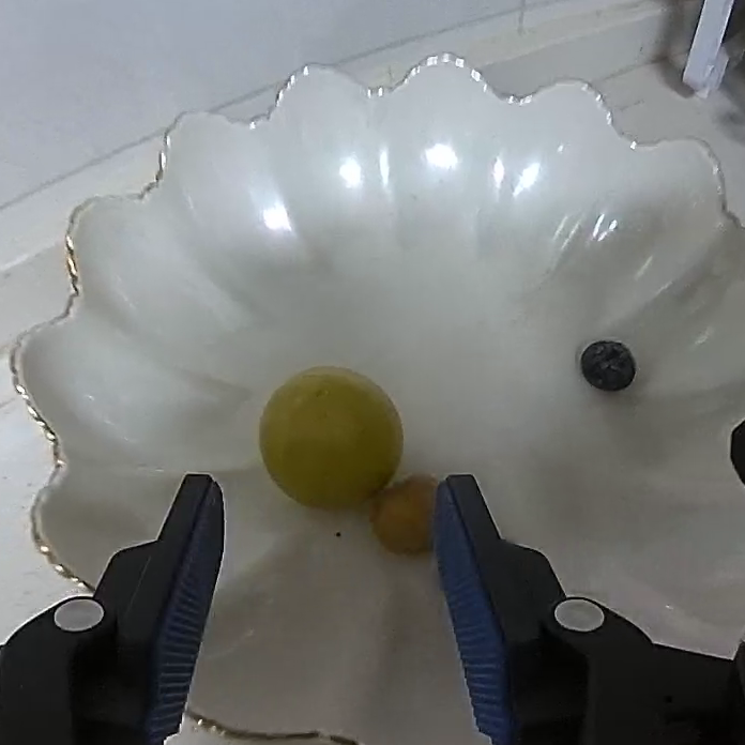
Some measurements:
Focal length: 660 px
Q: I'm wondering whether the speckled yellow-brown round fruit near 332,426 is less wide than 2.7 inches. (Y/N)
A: Y
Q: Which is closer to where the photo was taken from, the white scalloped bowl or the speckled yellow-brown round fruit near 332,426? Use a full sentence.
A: In the comparison between the white scalloped bowl and the speckled yellow-brown round fruit near 332,426, the closer to the camera is the speckled yellow-brown round fruit.
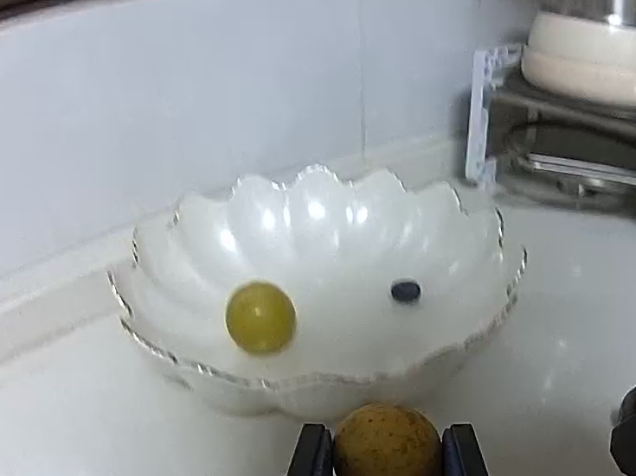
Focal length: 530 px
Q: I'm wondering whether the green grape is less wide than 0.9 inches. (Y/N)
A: N
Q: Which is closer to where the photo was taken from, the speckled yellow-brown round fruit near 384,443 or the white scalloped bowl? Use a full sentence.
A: In the comparison between the speckled yellow-brown round fruit near 384,443 and the white scalloped bowl, the closer to the camera is the speckled yellow-brown round fruit.
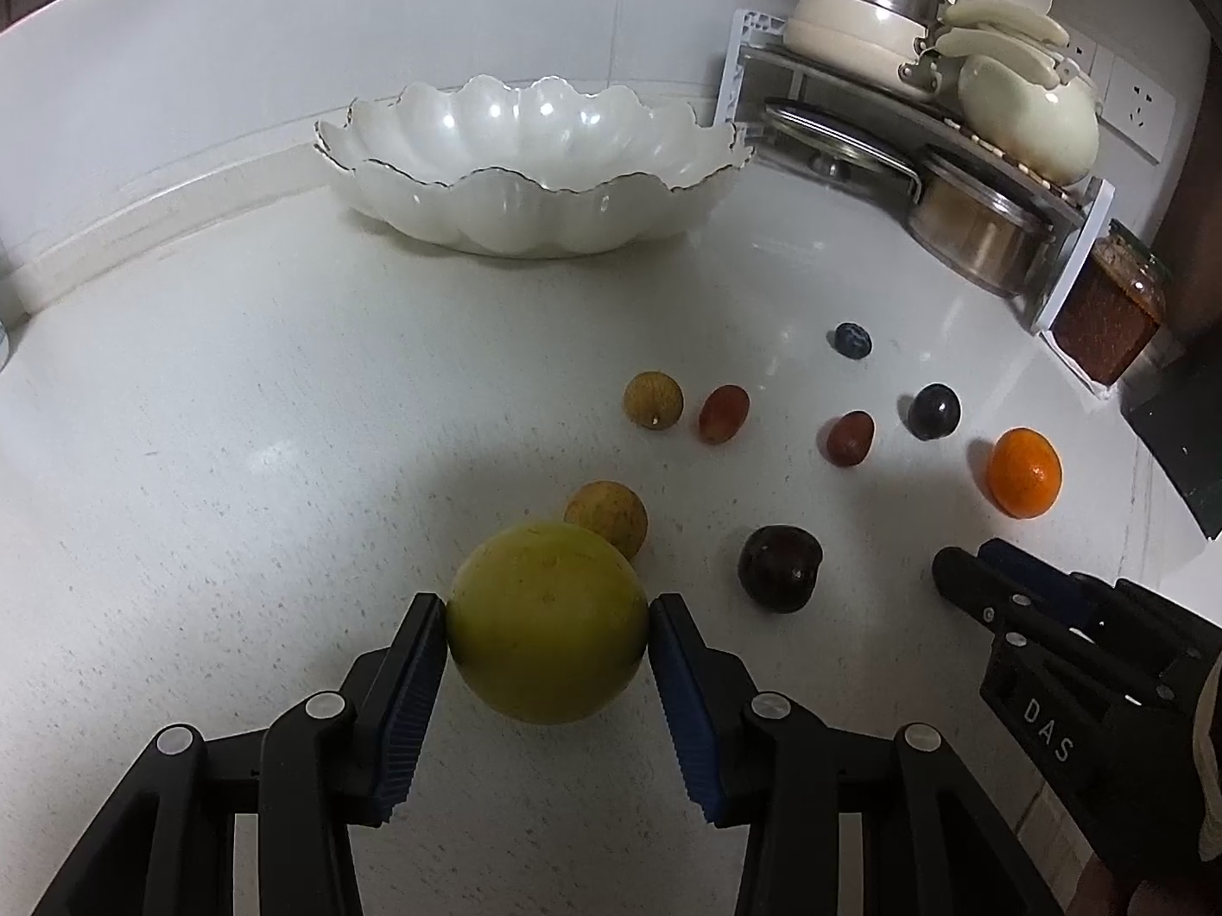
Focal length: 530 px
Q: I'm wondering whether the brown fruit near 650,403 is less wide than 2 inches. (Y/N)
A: Y
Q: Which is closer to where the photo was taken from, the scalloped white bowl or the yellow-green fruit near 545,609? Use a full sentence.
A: In the comparison between the scalloped white bowl and the yellow-green fruit near 545,609, the closer to the camera is the yellow-green fruit.
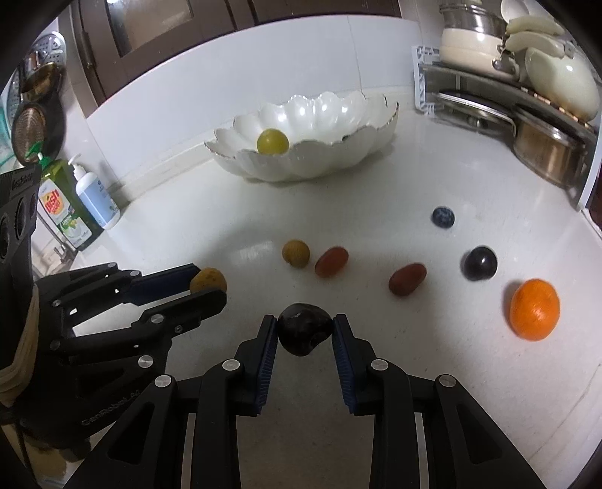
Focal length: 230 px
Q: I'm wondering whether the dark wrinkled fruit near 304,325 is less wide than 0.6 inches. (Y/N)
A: N
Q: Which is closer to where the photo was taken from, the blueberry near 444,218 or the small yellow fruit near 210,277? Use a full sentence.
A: In the comparison between the blueberry near 444,218 and the small yellow fruit near 210,277, the closer to the camera is the small yellow fruit.
